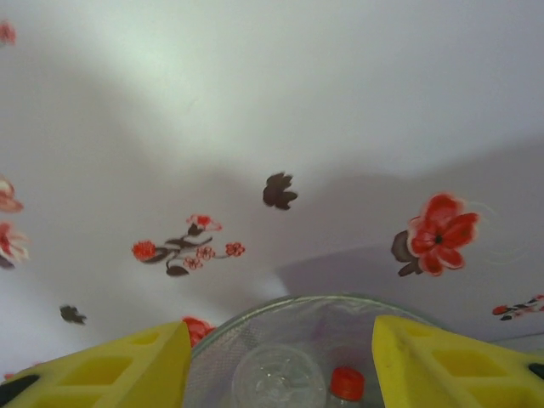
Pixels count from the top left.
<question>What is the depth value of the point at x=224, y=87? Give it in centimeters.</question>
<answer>25.0 cm</answer>
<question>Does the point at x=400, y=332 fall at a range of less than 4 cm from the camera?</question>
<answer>no</answer>
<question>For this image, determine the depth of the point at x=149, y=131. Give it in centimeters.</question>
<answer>27.2 cm</answer>
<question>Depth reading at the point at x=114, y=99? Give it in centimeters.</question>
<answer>25.6 cm</answer>
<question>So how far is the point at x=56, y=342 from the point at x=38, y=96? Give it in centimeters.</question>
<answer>37.4 cm</answer>
